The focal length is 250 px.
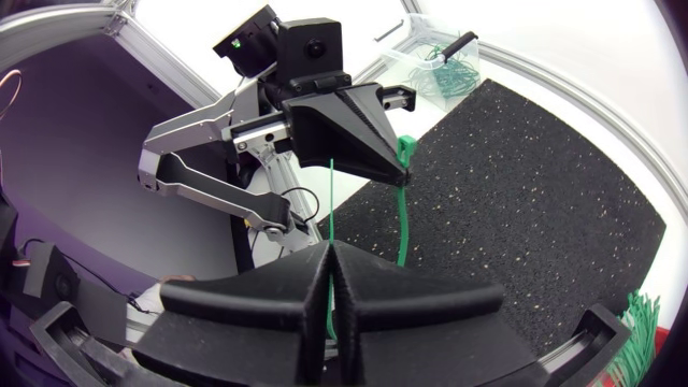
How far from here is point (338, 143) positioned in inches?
6.42

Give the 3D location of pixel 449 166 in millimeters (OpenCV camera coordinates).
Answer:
(240, -32, 465)

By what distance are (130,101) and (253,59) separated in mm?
2436

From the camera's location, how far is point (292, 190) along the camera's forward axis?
0.66 meters

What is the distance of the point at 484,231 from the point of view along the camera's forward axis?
362 millimetres

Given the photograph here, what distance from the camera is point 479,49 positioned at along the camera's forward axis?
547mm

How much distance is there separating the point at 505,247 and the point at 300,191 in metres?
0.52

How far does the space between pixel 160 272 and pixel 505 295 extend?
159.3 centimetres

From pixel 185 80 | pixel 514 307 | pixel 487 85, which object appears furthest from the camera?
pixel 185 80

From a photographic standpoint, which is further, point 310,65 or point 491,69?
point 491,69

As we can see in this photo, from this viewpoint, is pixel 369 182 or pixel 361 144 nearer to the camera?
pixel 361 144

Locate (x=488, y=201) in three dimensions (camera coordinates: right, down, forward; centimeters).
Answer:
(28.4, 3.7, 38.3)

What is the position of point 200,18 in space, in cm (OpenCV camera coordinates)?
(-37.6, -45.9, 49.9)

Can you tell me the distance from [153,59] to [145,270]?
1162mm

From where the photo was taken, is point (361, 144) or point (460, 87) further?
point (460, 87)

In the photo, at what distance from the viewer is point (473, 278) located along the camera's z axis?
33.5cm

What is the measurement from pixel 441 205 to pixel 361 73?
0.56 m

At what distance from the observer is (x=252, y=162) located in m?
0.92

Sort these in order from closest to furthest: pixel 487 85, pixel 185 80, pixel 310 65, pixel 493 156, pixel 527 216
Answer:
pixel 310 65
pixel 527 216
pixel 493 156
pixel 487 85
pixel 185 80

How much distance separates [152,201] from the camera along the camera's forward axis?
1379 mm

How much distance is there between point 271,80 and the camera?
211mm

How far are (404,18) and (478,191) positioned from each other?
538 mm

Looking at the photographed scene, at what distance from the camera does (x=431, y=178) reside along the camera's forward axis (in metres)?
0.48
